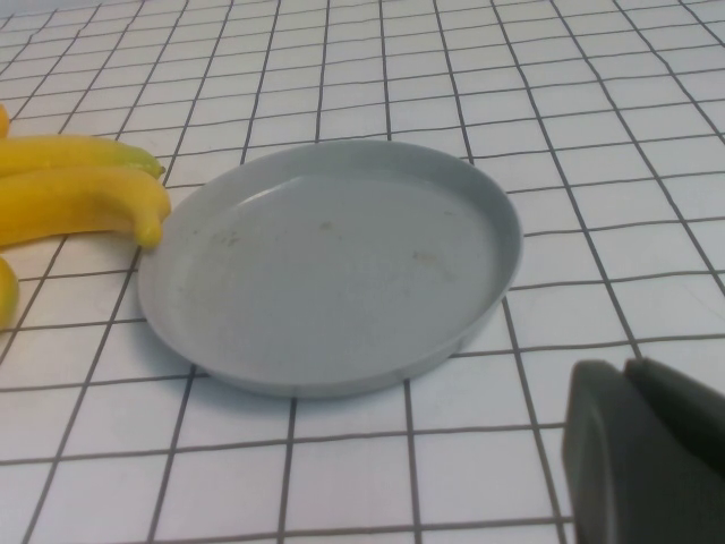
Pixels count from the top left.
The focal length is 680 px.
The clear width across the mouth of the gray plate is 7 inches.
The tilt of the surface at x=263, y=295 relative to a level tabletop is 1°.
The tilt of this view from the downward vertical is 50°.
